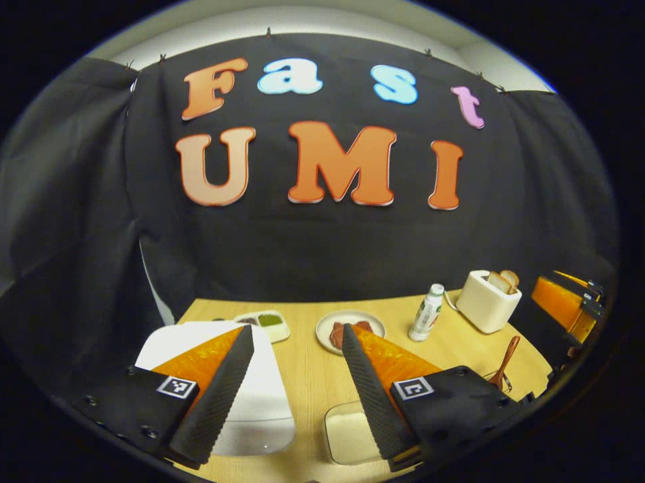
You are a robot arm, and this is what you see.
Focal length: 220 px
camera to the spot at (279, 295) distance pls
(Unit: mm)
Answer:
Approximately 840 millimeters.
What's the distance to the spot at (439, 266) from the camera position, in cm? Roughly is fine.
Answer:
Approximately 82 centimeters.
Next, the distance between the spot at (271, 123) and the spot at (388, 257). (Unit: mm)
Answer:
Approximately 707 millimeters.
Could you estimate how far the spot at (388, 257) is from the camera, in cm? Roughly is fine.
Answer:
Approximately 80 centimeters.
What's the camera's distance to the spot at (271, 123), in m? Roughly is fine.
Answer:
Approximately 0.63 meters.
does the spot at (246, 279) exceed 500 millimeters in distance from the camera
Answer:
Yes.
